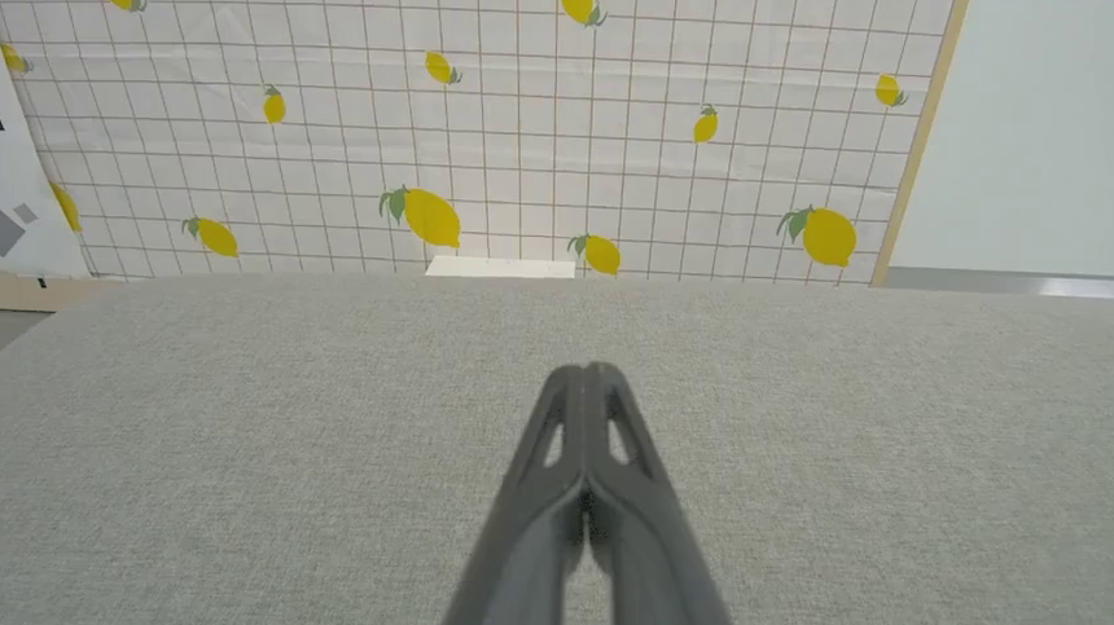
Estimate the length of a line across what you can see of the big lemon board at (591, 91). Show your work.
Real size ~ 121.6 cm
Edge pixels: (27, 91), (934, 91)
Size in the image = 934 - 27 = 907 px
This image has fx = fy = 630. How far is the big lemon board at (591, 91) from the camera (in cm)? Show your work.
Distance = focal length * real size / size in the image = 630 * 121.6 / 907 = 84.5 cm
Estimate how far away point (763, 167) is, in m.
0.868
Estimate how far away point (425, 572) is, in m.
0.225
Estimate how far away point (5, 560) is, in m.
0.230
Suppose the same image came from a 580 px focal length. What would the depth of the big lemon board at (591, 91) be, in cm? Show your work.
Distance = focal length * real size / size in the image = 580 * 121.6 / 907 = 77.8 cm
